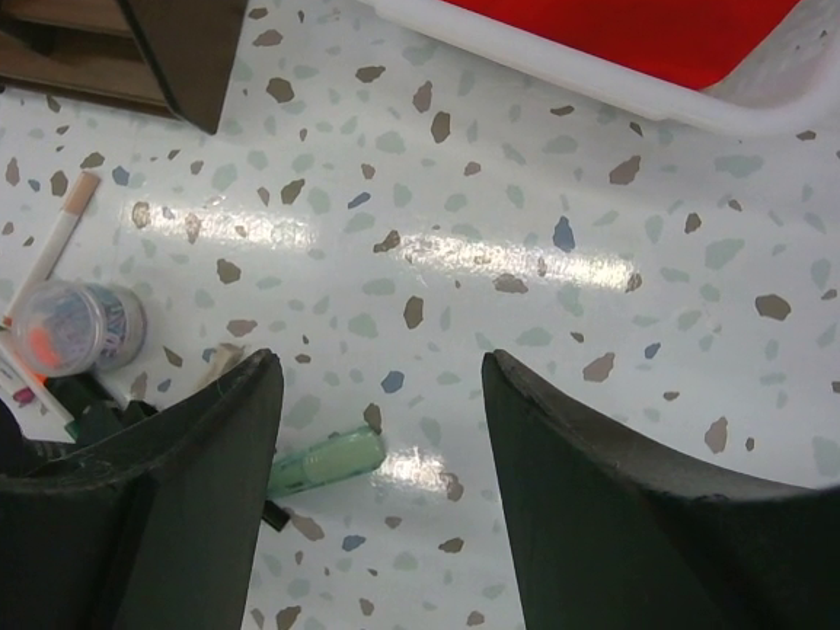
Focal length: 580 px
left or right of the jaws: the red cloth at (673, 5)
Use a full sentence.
Relative to the gripper, the red cloth at (673, 5) is on the right.

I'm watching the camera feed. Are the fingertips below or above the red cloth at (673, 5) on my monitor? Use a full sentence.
In the photo, the fingertips are below the red cloth at (673, 5).

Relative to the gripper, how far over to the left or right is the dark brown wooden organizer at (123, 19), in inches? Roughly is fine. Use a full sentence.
The lateral shift required before the jaws line up with the dark brown wooden organizer at (123, 19) is 5 inches to the left.

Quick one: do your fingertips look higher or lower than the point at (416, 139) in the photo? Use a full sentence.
The fingertips are lower in the photo.

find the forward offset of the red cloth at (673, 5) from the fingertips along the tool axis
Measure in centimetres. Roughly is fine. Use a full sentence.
Only counting the approach direction, the red cloth at (673, 5) is forward of the fingertip plane by 20 centimetres.

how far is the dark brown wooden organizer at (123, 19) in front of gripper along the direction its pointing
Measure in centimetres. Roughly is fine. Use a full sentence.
The forward distance from the fingertips along the gripper's pointing direction to the dark brown wooden organizer at (123, 19) is 21 centimetres.

